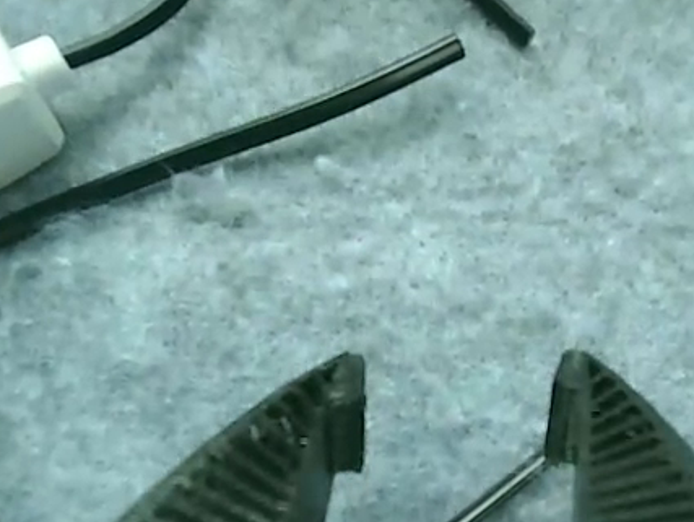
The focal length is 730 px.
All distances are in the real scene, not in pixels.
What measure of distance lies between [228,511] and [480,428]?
2.26 inches

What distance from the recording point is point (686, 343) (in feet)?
0.45

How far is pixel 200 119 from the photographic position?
15.6 centimetres

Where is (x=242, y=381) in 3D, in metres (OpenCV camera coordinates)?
(-0.019, 0.023, 0.141)

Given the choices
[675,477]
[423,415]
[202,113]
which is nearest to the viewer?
[675,477]

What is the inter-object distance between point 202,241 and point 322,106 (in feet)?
0.12

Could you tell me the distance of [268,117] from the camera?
0.15 metres

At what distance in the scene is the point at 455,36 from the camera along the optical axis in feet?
0.49

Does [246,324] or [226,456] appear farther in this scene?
[246,324]

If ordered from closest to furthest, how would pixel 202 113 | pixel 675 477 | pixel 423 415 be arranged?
pixel 675 477, pixel 423 415, pixel 202 113

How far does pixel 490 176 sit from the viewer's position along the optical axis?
0.15 metres

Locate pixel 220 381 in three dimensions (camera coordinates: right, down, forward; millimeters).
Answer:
(-24, 23, 142)

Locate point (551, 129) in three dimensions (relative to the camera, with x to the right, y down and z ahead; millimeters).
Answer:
(43, -28, 149)

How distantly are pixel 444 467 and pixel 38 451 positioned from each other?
0.07m

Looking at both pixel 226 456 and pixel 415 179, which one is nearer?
pixel 226 456

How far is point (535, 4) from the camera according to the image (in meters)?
0.16

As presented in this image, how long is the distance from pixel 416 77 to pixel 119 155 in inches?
2.48

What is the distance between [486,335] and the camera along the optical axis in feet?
0.46

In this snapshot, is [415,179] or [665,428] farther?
[415,179]

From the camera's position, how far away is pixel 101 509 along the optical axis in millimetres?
139

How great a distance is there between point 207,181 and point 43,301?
0.04 meters

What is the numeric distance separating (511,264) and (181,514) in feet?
0.26

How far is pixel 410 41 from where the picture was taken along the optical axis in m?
0.16
